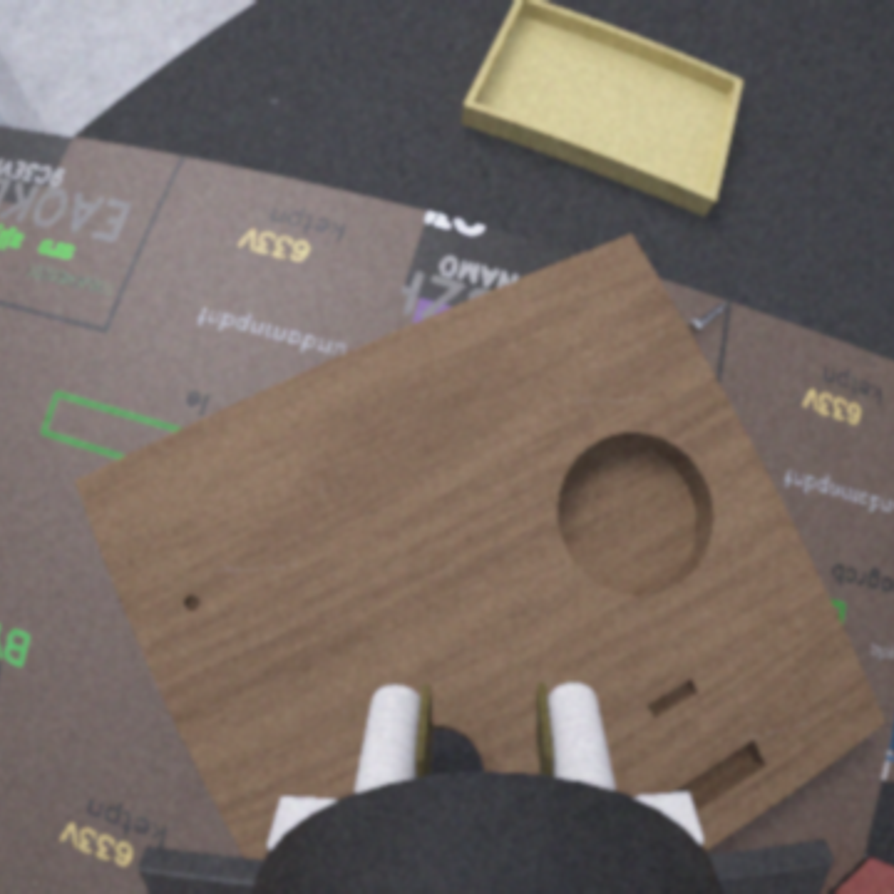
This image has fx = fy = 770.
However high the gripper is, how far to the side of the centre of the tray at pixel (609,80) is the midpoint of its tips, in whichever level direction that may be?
roughly 22.7 cm
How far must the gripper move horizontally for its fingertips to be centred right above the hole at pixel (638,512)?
roughly 7.5 cm
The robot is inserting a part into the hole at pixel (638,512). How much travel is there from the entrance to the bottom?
roughly 1.5 cm
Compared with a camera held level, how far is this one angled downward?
roughly 76 deg
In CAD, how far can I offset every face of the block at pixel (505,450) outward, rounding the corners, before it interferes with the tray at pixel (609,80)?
roughly 3.4 cm
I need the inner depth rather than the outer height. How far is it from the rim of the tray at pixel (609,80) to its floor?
roughly 1.0 cm
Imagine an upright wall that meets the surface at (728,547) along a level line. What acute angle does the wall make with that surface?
roughly 90 deg
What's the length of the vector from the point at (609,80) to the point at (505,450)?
roughly 16.9 cm
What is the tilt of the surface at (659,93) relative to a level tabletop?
roughly 0 deg
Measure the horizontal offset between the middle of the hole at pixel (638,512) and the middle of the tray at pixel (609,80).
roughly 16.7 cm
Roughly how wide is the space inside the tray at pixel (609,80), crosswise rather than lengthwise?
roughly 6.4 cm
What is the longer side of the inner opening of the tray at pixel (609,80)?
roughly 9.6 cm
